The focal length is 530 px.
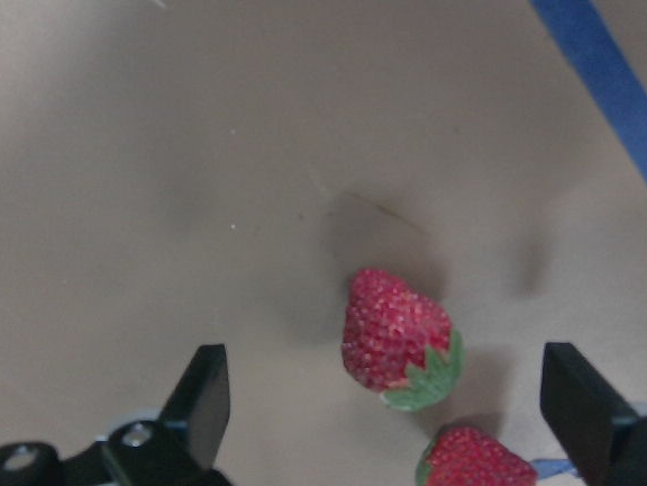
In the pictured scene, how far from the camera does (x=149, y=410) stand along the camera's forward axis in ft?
0.66

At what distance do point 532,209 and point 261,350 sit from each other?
0.10 meters

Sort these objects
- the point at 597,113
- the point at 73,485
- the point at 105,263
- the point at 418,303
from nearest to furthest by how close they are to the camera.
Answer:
the point at 73,485 < the point at 597,113 < the point at 418,303 < the point at 105,263

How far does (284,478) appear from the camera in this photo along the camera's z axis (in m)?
0.21

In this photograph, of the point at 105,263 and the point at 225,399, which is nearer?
the point at 225,399

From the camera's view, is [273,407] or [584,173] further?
[273,407]

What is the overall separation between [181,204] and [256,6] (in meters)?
0.06

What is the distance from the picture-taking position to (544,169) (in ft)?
0.42

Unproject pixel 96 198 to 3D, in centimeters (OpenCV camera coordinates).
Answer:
(-6.9, -1.3, 16.1)

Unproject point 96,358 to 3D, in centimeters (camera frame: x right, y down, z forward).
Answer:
(-8.4, 4.2, 19.8)

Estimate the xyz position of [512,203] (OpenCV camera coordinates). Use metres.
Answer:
(0.049, -0.010, 0.134)

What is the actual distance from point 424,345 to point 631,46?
8.3 centimetres

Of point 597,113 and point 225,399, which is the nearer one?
point 597,113

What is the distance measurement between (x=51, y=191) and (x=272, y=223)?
2.77 inches

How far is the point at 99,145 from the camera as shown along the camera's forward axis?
152 millimetres

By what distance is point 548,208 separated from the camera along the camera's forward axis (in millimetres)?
132

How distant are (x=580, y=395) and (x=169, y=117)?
0.12 m

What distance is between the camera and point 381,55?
0.403ft

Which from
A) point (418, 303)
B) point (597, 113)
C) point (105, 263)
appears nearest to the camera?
point (597, 113)

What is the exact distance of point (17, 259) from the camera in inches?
7.14

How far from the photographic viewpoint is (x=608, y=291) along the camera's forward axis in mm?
140

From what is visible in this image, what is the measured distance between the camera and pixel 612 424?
105mm

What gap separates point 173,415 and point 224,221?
0.200 feet
